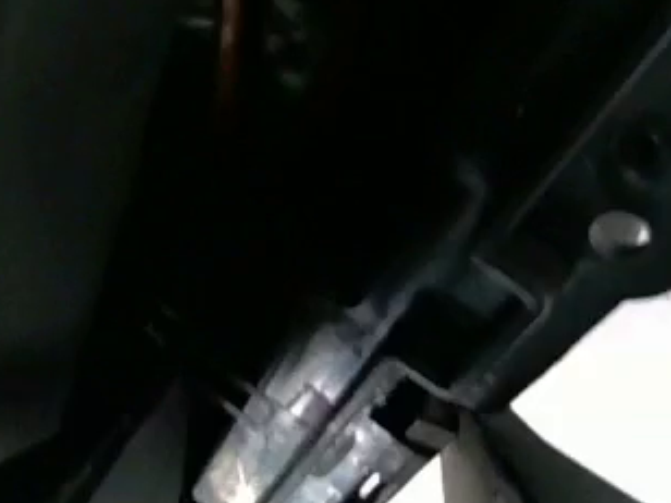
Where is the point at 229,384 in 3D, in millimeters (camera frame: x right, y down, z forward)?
(-16, 20, 129)

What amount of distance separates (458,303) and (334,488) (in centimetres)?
4.3

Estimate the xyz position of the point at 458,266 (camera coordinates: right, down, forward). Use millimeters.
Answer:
(14, 2, 99)

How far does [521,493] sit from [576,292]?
24 mm

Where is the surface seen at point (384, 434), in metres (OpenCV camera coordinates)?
(0.007, 0.026, 0.120)

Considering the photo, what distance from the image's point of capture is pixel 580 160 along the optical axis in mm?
88

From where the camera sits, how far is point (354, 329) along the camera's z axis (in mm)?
111

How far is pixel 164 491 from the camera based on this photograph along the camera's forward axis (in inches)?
4.72

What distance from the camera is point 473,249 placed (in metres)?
0.097

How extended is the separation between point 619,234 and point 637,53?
0.064ft

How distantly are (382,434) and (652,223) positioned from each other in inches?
1.96

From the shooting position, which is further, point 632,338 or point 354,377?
point 632,338

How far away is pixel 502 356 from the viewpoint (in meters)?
0.104

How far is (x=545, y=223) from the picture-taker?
0.304 ft

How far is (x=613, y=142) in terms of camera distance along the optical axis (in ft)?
0.285

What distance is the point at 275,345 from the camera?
0.401 ft

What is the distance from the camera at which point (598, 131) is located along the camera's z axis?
0.284 feet

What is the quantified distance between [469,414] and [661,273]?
34 mm
